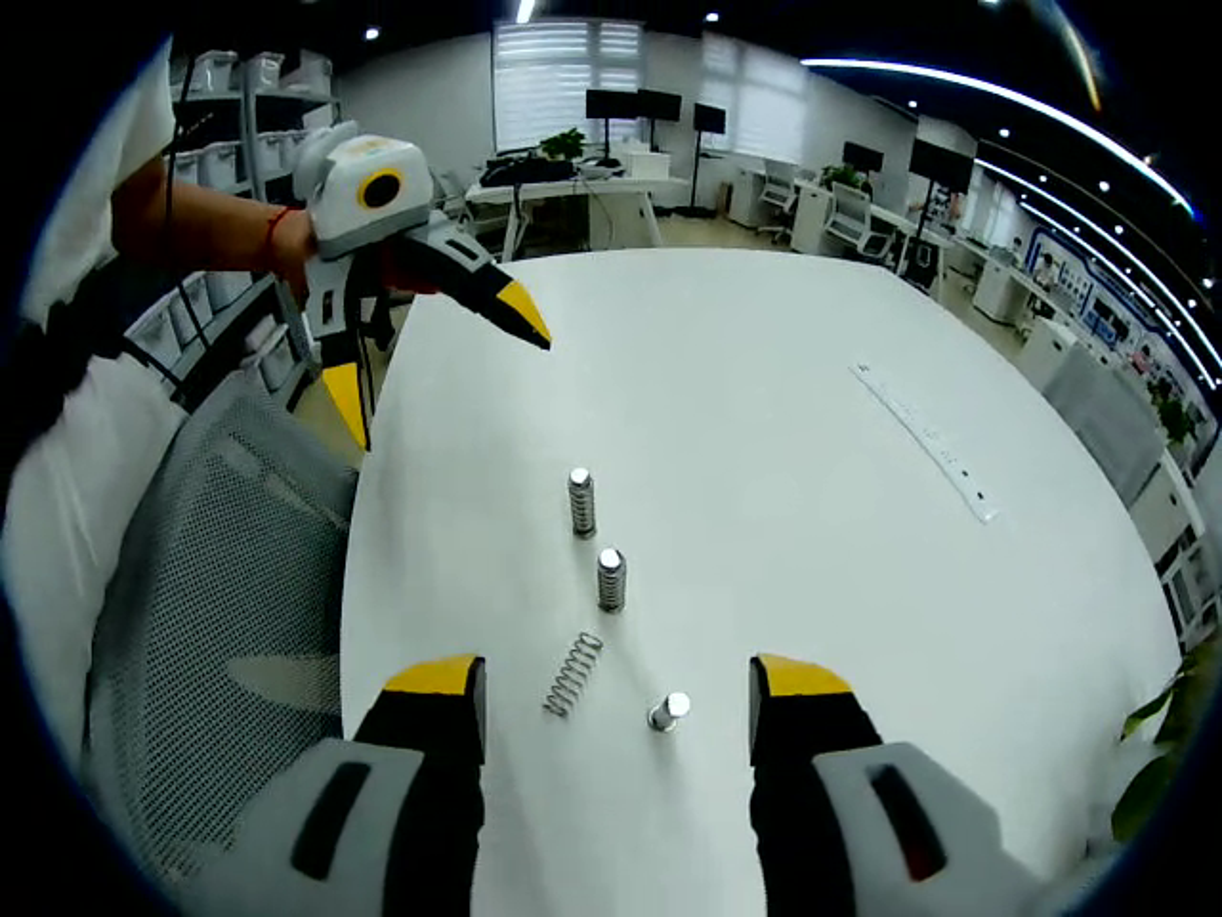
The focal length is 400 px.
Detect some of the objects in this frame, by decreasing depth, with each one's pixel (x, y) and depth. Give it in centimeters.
1. green potted plant: [568, 144]; 223.6 cm
2. white desk: [640, 190]; 177.3 cm
3. white desk: [715, 459]; 34.0 cm
4. white power strip: [957, 472]; 33.3 cm
5. metal spring: [581, 658]; 22.6 cm

